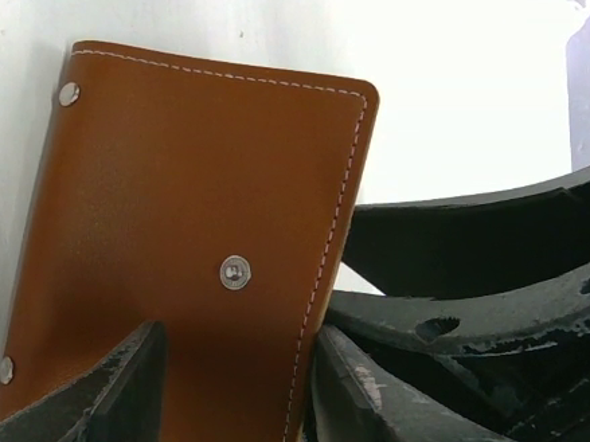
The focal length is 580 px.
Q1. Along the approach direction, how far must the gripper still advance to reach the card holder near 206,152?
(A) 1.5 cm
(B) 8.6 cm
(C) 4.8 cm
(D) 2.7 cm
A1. (D)

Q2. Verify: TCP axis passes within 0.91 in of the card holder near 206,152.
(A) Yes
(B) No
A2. (B)

